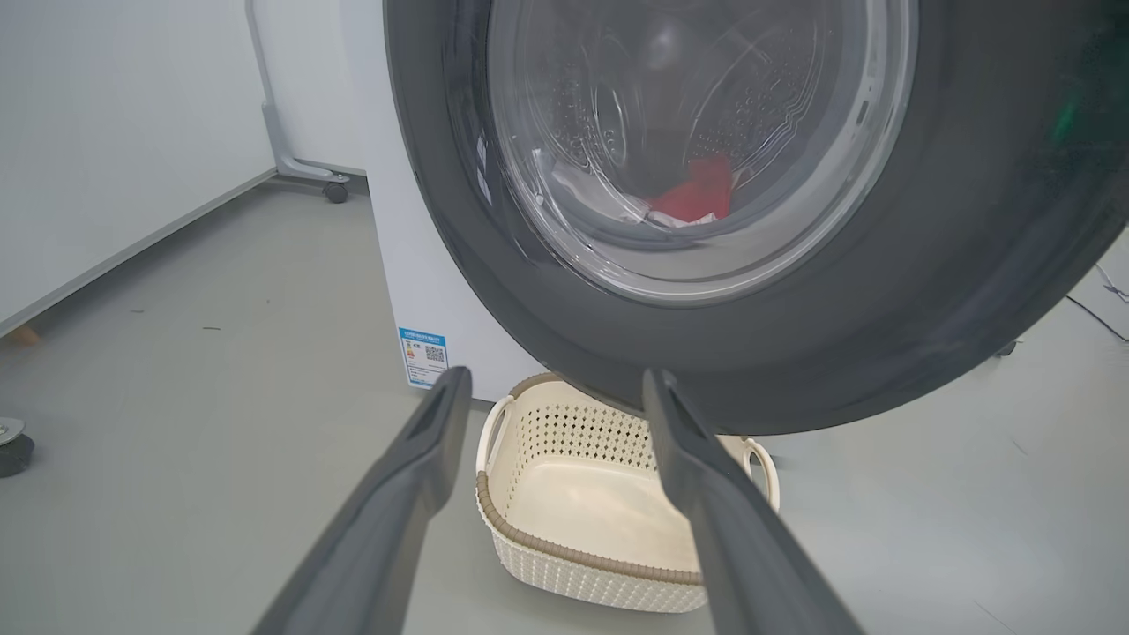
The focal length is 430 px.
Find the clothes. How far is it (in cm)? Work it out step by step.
Pixel: (698, 189)
Endpoints: (661, 194), (731, 184)
Span in the image = √((731 - 661)² + (194 - 184)²) = 71 px
Real span ≈ 7.3 cm
Depth = focal length × real span / span in the image = 430 × 7.3 / 71 = 44.2 cm
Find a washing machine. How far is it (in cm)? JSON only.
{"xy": [398, 265], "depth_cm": 52.6}
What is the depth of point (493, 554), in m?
0.51
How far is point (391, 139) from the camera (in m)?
0.43
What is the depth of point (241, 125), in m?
1.00
